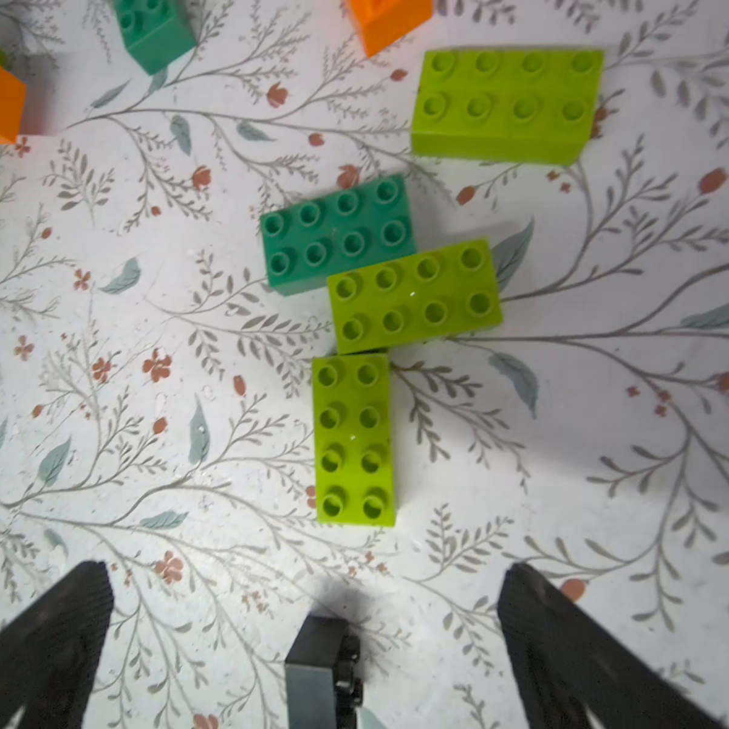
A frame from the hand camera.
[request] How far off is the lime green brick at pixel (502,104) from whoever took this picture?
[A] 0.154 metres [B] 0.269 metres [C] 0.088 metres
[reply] [A] 0.154 metres
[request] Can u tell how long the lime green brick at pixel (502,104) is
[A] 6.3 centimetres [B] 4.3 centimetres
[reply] [A] 6.3 centimetres
